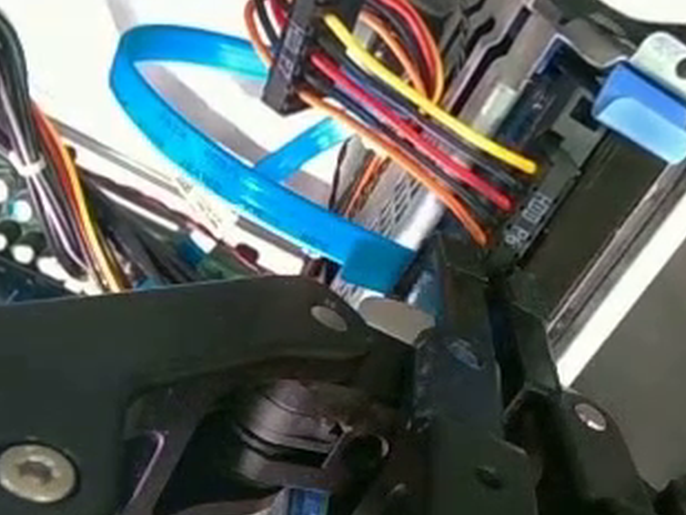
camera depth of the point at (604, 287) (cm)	16.3
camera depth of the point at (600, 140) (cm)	15.2
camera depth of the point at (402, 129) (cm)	15.6
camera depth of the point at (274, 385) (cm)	10.5
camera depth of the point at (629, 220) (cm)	15.9
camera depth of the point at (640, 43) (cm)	14.0
